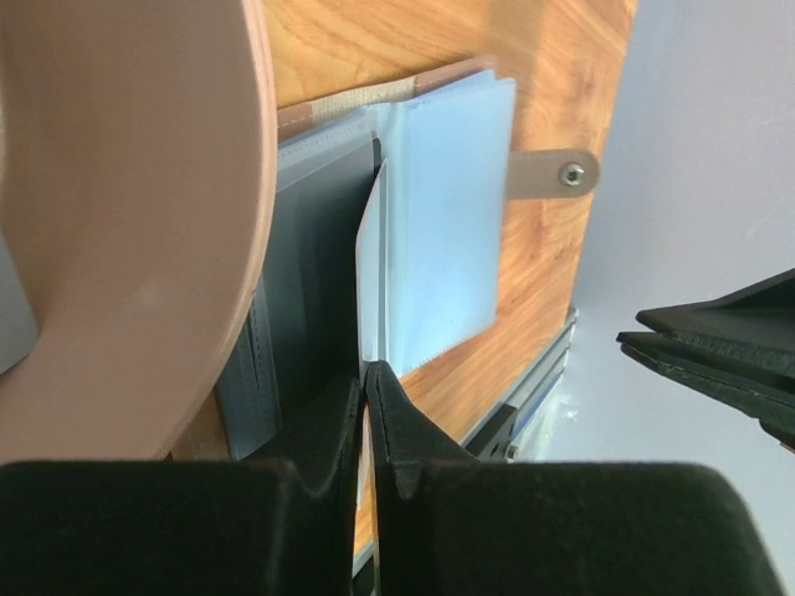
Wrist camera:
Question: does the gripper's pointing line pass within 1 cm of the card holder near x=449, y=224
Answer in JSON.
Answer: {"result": false}

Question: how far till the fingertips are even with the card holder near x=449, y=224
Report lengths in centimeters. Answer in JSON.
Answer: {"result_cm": 6.8}

